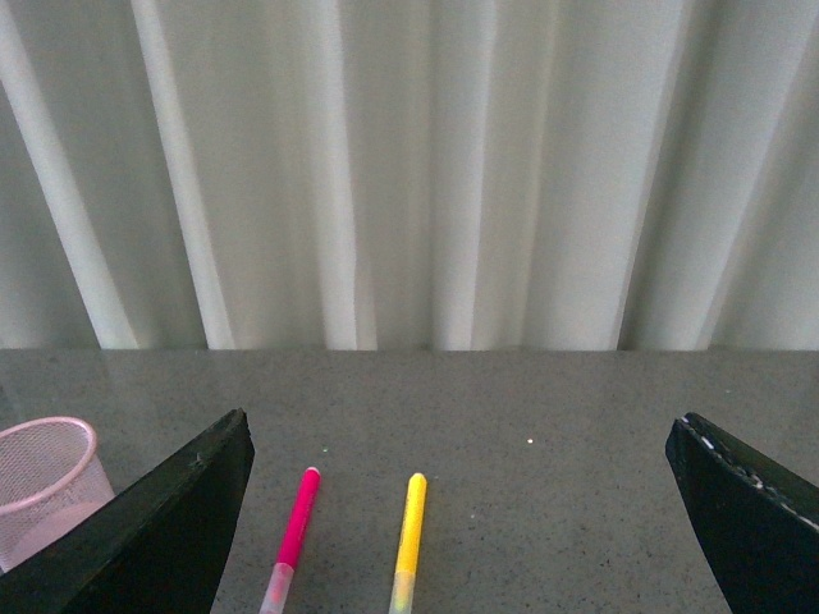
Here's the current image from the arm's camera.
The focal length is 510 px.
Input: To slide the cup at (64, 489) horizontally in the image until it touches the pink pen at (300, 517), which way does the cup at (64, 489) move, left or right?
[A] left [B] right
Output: B
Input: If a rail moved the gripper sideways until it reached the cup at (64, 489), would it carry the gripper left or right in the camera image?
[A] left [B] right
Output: A
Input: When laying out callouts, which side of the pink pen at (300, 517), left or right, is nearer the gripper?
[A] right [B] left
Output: A
